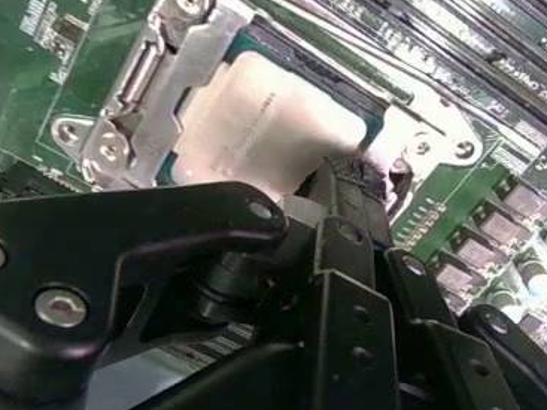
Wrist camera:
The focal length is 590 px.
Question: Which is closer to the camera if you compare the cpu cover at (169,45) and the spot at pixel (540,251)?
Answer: cpu cover at (169,45)

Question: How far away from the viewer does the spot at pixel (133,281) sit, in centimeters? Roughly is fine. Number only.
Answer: 9

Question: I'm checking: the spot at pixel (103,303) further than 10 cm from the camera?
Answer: No.

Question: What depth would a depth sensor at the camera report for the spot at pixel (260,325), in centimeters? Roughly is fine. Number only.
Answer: 11

